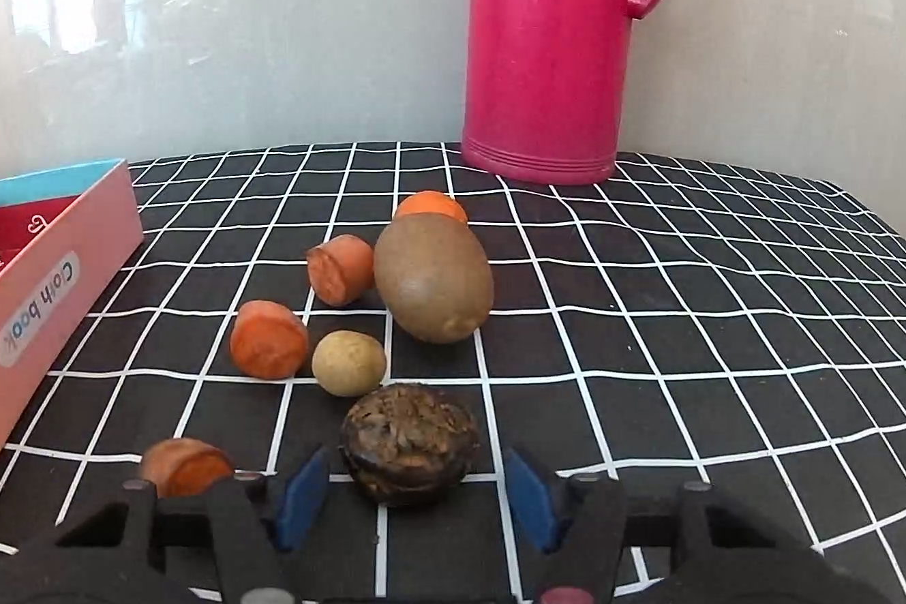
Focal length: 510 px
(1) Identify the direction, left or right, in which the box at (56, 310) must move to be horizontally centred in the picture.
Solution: right
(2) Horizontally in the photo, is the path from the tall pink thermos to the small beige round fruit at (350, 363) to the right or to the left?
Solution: left
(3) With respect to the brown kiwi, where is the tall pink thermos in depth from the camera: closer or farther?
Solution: farther
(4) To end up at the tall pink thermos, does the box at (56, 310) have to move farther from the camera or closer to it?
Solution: farther
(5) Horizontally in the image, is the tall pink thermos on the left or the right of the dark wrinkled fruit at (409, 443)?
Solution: right
